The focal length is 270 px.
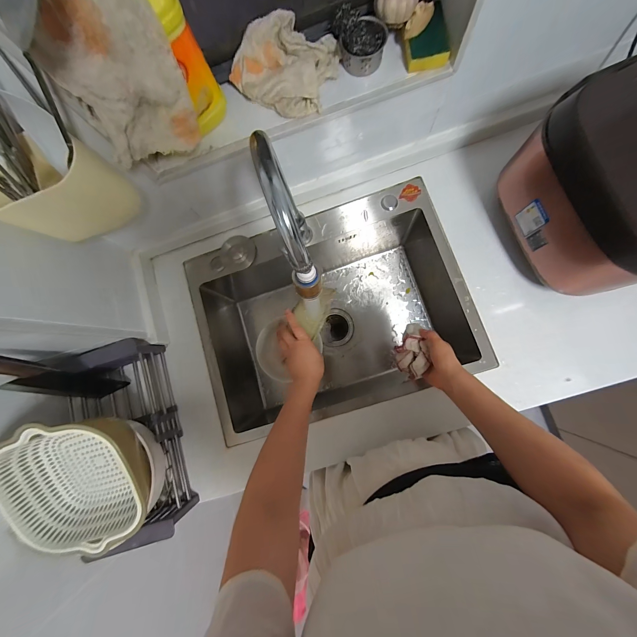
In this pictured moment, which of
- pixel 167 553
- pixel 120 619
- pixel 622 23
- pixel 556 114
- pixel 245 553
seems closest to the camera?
pixel 245 553

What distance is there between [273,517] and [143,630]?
611 mm

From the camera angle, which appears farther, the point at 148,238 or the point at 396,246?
the point at 396,246

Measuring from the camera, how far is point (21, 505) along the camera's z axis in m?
0.453

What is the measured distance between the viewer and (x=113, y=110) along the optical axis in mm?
335

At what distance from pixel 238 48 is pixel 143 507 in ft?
2.530

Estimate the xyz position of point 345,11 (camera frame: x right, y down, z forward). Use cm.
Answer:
(4.1, -46.9, 41.1)

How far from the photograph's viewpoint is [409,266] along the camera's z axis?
30.39 inches

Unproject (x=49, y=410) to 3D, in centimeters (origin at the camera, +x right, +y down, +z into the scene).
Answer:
(-53.1, 18.0, 53.1)

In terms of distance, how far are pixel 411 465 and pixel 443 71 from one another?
62.7 cm

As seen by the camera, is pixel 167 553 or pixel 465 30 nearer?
pixel 465 30

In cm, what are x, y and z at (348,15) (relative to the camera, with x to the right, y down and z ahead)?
(4.6, -46.4, 41.2)

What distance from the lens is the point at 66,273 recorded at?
0.509m

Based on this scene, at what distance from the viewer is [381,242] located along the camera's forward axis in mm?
740

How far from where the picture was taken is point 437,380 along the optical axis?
18.51 inches

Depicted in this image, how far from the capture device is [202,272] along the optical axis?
65.0 cm

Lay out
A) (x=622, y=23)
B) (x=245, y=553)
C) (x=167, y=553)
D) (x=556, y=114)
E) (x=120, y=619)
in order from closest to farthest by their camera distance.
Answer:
(x=245, y=553) → (x=556, y=114) → (x=622, y=23) → (x=120, y=619) → (x=167, y=553)

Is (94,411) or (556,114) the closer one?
(556,114)

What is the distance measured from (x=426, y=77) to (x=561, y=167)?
0.837ft

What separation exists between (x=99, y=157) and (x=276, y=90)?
0.942ft

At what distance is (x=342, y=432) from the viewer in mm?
674

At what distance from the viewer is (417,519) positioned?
0.312 metres

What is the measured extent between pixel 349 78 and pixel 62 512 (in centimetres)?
93.3
